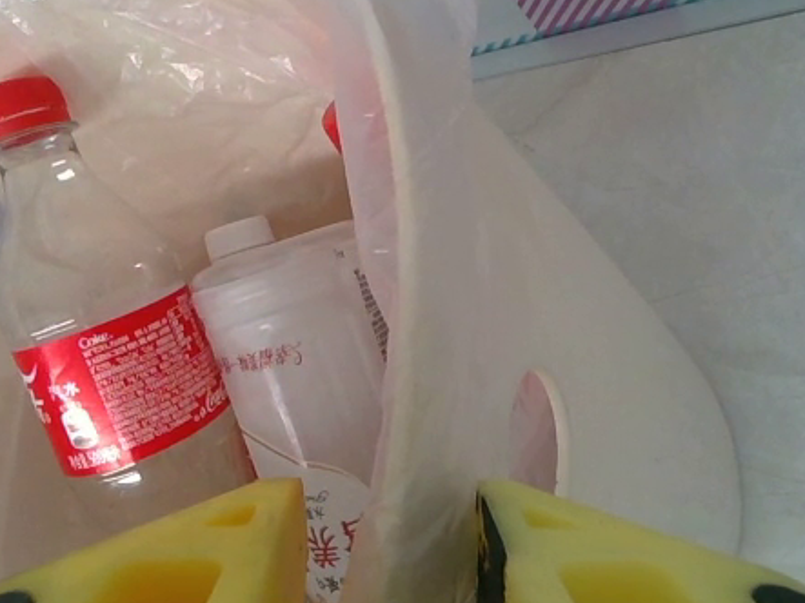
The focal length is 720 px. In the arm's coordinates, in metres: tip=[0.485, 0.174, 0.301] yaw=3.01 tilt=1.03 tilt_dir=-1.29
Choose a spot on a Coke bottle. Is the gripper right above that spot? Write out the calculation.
Coke bottle: at (80, 335)
Spot straight below the gripper: (755, 561)
Offset right in the image: about -0.145 m
Offset up in the image: about 0.065 m
Image right, in the arm's axes = (cos(yaw), sin(yaw)) = (cos(3.01), sin(3.01)) = (-0.991, 0.131)
Image up, in the arm's axes = (-sin(yaw), cos(yaw)) = (-0.131, -0.991)
Move = offset right * image right + offset up * image up = -0.145 * (-0.991, 0.131) + 0.065 * (-0.131, -0.991) = (0.135, -0.083) m
Goal = tip + move = (0.485, 0.174) + (0.135, -0.083) = (0.620, 0.091) m
Length of the move = sqrt(0.135^2 + (-0.083)^2) = 0.158 m
Lined up (within 0.02 m)? 0.158 >= 0.02, so no
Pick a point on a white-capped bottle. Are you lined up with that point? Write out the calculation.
White-capped bottle: at (288, 355)
Spot straight below the gripper: (755, 561)
Offset right in the image: about -0.092 m
Offset up in the image: about 0.058 m
Image right, in the arm's axes = (cos(yaw), sin(yaw)) = (cos(3.01), sin(3.01)) = (-0.991, 0.131)
Image up, in the arm's axes = (-sin(yaw), cos(yaw)) = (-0.131, -0.991)
Move = offset right * image right + offset up * image up = -0.092 * (-0.991, 0.131) + 0.058 * (-0.131, -0.991) = (0.084, -0.070) m
Goal = tip + move = (0.485, 0.174) + (0.084, -0.070) = (0.569, 0.104) m
Length of the move = sqrt(0.084^2 + (-0.070)^2) = 0.109 m
Lined up (within 0.02 m)? 0.109 >= 0.02, so no
